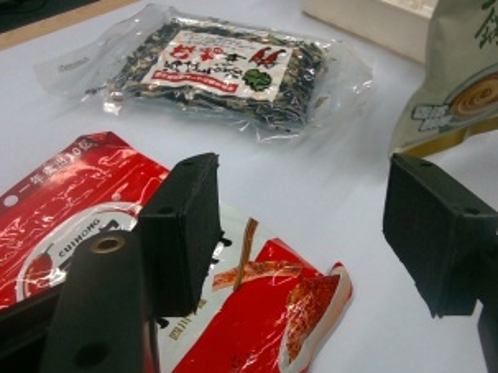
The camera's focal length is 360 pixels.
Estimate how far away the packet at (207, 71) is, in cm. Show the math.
Physical span ≈ 26.8 cm
Edge pixels: (76, 49), (362, 98)
Apparent span = √((362 − 76)² + (98 − 49)²) = 290 px
Distance from the camera = focal length × physical span / apparent span = 360 × 26.8 / 290 = 33.3 cm
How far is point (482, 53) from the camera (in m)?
0.22
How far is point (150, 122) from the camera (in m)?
0.30
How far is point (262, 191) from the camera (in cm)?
26.0
